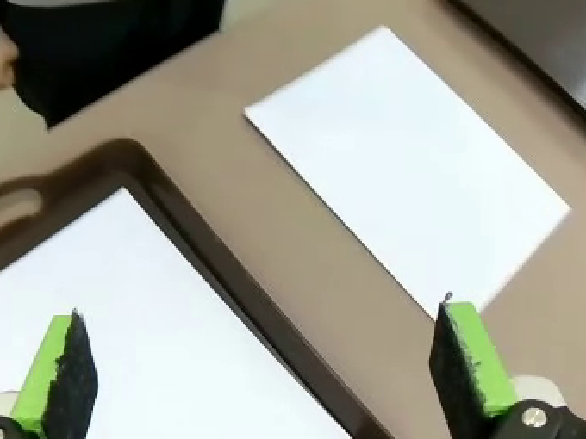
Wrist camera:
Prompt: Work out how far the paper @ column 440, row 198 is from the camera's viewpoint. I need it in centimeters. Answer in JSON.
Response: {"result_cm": 59.6}

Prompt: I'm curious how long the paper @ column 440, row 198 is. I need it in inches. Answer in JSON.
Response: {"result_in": 11.7}

